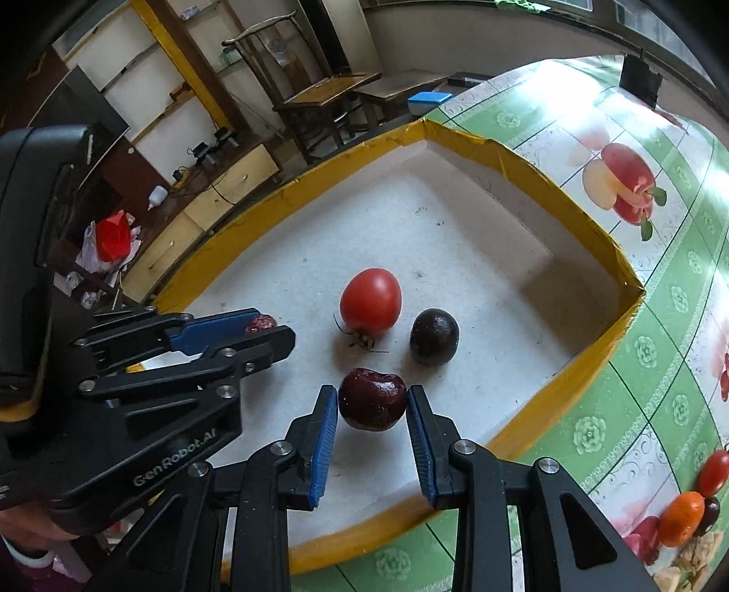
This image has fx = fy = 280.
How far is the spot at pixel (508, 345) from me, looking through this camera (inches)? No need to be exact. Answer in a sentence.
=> From the viewpoint of this photo, the spot at pixel (508, 345) is 5 in away.
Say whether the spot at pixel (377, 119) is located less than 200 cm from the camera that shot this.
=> Yes
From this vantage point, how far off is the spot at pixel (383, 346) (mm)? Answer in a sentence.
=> Looking through the camera, the spot at pixel (383, 346) is about 153 mm away.
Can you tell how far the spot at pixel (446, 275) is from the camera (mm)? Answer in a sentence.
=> The spot at pixel (446, 275) is at a depth of 157 mm.
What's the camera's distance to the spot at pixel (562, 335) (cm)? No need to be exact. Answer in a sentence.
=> The z-distance from the camera to the spot at pixel (562, 335) is 13 cm.
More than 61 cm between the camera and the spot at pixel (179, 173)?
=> Yes
